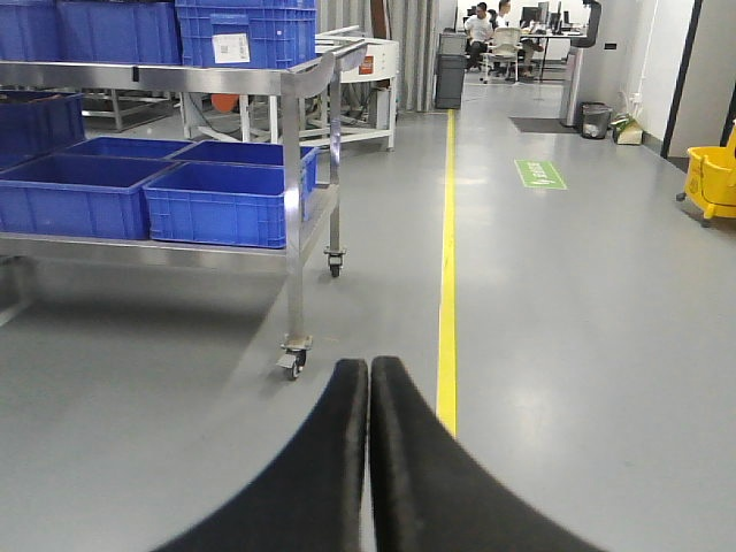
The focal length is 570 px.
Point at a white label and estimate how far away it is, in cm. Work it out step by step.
Location: (231, 46)
Endpoints: (214, 48), (248, 48)
Apparent size = 248 - 214 = 34 px
Physical size: about 9.7 cm
Distance from the camera = focal length * physical size / apparent size = 570 * 9.7 / 34 = 162.6 cm
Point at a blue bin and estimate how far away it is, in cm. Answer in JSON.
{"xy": [200, 201], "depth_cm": 166.2}
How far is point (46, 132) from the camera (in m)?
2.07
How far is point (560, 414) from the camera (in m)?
1.62
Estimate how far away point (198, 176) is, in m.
1.96
